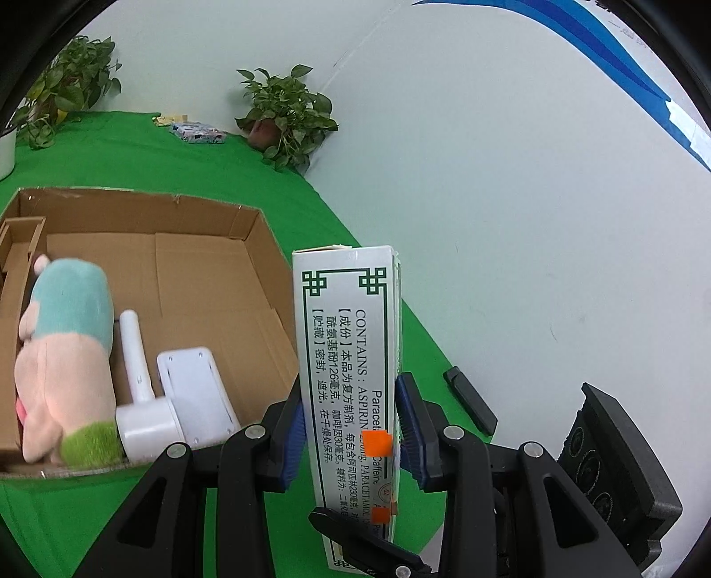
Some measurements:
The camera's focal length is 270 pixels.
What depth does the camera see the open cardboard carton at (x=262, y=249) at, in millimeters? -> 443 millimeters
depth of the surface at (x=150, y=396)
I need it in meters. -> 0.196 meters
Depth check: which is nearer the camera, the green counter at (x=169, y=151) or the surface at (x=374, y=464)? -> the surface at (x=374, y=464)
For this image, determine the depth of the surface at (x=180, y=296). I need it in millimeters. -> 334 millimeters
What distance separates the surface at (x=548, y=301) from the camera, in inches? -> 20.4 inches
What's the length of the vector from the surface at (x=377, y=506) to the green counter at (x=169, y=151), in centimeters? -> 91.4 centimeters
